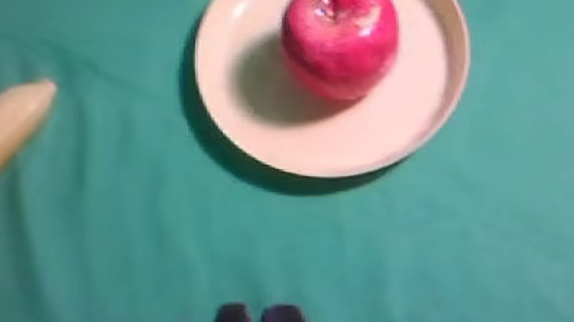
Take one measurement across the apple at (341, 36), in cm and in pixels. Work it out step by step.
Physical size ~ 7.3 cm
Edges: (281, 36), (398, 36)
Apparent size = 398 - 281 = 117 px
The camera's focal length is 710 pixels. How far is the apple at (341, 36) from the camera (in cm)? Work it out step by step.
Distance from the camera = focal length * physical size / apparent size = 710 * 7.3 / 117 = 44.3 cm
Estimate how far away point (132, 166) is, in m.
0.502
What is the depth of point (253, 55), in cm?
51.6
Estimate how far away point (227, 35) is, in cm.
51.8
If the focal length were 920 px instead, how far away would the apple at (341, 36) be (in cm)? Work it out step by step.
Distance from the camera = focal length * physical size / apparent size = 920 * 7.3 / 117 = 57.4 cm
